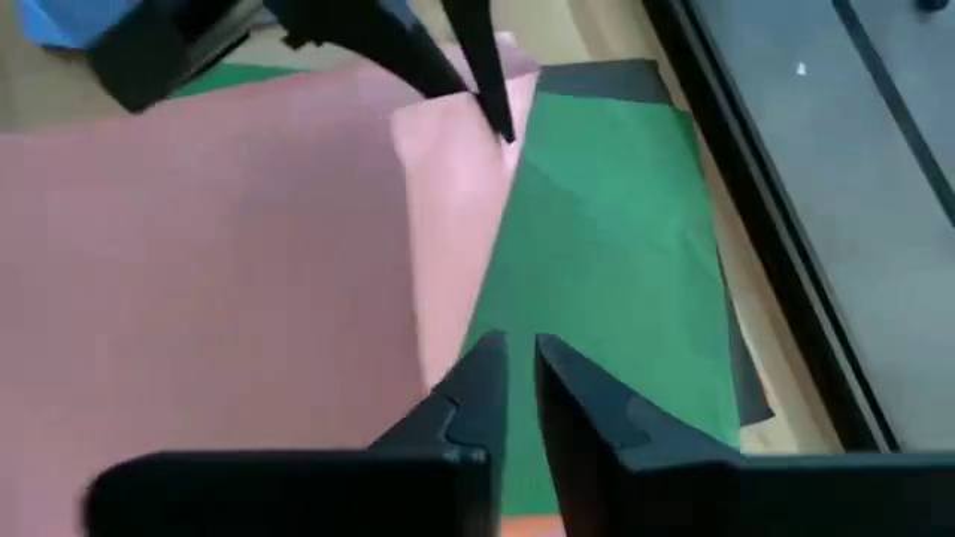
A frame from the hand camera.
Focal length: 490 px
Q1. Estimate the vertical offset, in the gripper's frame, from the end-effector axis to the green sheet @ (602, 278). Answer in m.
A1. Shift 0.044 metres down.

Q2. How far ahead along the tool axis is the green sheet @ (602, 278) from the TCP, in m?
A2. Approximately 0.157 metres.

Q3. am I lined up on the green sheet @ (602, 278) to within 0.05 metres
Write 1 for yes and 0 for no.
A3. 0

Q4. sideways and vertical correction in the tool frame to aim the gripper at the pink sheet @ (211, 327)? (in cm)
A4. The gripper should go 13.6 centimetres to the left and 4.8 centimetres down.

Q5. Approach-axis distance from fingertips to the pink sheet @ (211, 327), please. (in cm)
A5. Roughly 10.5 centimetres ahead of the tips.

